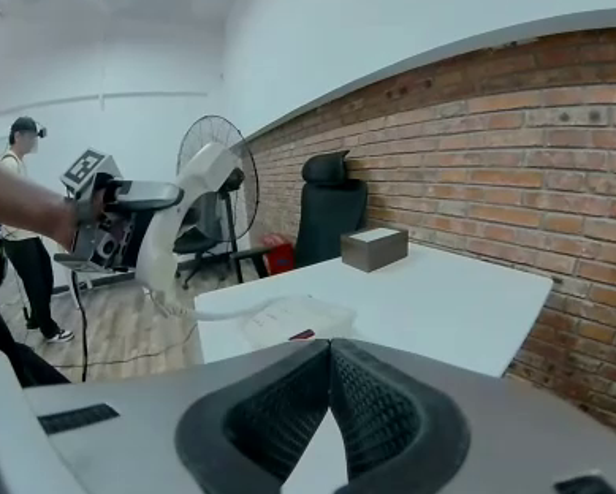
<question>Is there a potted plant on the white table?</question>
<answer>No, there is not</answer>
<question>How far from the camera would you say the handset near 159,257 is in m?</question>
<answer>0.26</answer>
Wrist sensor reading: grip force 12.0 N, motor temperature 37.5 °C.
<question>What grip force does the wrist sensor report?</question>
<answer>The reported grip force is 12.0 N.</answer>
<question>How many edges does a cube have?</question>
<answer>A cube has twelve edges.</answer>
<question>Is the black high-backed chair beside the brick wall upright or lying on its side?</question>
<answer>Upright</answer>
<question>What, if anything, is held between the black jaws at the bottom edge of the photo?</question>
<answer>Nothing</answer>
